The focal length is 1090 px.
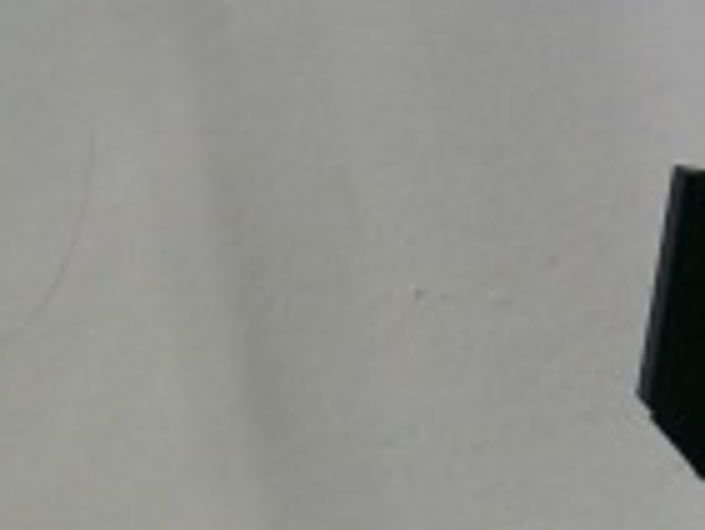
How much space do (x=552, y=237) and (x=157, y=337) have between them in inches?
3.77

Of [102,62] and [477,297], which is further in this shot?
[477,297]

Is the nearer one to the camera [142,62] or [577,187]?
[142,62]

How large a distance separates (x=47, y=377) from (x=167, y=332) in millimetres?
31

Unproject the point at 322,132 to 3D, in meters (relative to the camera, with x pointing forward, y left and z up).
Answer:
(0.255, 0.008, 0.031)

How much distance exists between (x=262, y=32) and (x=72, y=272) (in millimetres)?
72

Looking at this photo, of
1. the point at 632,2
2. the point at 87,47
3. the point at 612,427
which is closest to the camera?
the point at 87,47

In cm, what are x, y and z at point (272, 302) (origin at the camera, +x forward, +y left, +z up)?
(26.3, 2.0, -0.9)

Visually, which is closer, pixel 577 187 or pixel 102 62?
pixel 102 62

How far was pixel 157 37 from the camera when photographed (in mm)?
243

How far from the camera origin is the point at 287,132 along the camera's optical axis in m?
0.254

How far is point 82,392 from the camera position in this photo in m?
0.259

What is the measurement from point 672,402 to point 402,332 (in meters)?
0.159

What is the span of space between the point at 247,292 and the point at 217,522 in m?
0.059

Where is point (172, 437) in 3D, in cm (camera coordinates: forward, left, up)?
(26.6, 4.4, -4.2)

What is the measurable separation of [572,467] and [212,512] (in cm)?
8.8

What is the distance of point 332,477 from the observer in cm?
27.6

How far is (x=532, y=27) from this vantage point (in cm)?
25.9

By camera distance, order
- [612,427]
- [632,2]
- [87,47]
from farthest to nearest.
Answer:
[612,427] → [632,2] → [87,47]

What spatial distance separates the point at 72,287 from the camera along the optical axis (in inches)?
9.96

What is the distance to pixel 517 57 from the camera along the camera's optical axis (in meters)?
0.260

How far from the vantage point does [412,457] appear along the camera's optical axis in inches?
10.96

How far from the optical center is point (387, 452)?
0.277 metres
